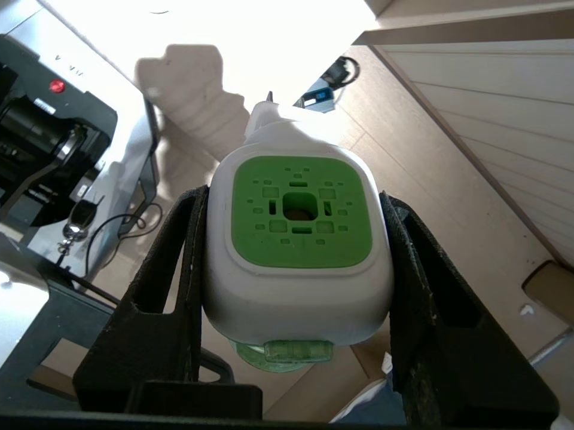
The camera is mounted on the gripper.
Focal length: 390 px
### Is it the case that the spot at pixel (x=125, y=176) lies farther from the camera than the spot at pixel (x=455, y=31)? True or false?
true

### Is it the case that the spot at pixel (x=189, y=153) lies farther from the camera than the spot at pixel (x=485, y=278)? True or false?
false

### Is it the case that the spot at pixel (x=171, y=151) lies farther from the camera than the spot at pixel (x=409, y=160)? True or false?
false

